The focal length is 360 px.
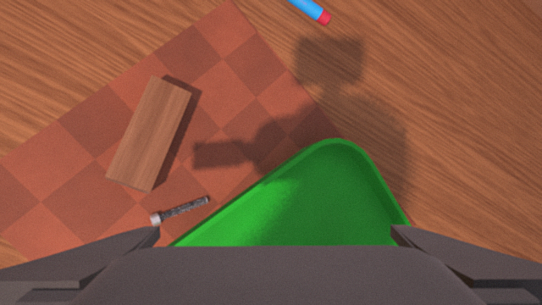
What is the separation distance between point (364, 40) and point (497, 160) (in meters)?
0.230

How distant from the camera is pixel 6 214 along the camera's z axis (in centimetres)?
24.2

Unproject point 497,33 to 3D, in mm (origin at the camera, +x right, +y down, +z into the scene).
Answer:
(305, -160, 479)

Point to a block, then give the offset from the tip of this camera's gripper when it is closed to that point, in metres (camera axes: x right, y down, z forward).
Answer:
[148,135], offset (-0.090, -0.043, 0.115)

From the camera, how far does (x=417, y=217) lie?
38.1cm

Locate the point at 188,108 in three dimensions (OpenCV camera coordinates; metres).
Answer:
(-0.070, -0.037, 0.301)

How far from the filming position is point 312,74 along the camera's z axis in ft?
1.164

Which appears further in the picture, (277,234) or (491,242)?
(491,242)

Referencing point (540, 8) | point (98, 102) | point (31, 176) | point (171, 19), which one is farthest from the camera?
point (540, 8)

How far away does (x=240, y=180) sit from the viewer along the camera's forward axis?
310 millimetres

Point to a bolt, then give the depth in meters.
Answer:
(174, 212), 0.279 meters

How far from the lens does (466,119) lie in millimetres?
432

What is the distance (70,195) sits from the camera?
10.17 inches

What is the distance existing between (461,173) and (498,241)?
0.309ft

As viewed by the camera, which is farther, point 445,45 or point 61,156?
point 445,45

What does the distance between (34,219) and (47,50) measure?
12.4cm

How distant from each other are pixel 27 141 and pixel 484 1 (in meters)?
0.548

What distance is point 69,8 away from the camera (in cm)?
27.6

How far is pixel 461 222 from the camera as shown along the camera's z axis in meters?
0.404
